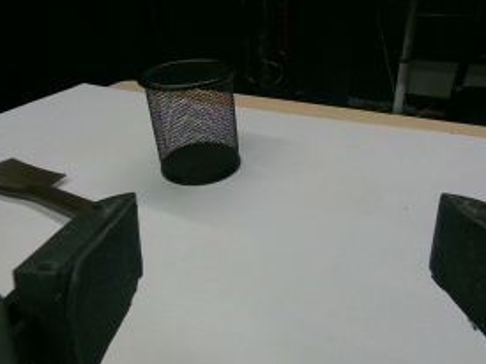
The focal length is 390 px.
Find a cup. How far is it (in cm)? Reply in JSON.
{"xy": [188, 85], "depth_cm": 31.4}
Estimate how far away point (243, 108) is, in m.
0.535
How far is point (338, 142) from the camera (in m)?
0.429
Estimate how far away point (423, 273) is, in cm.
25.7
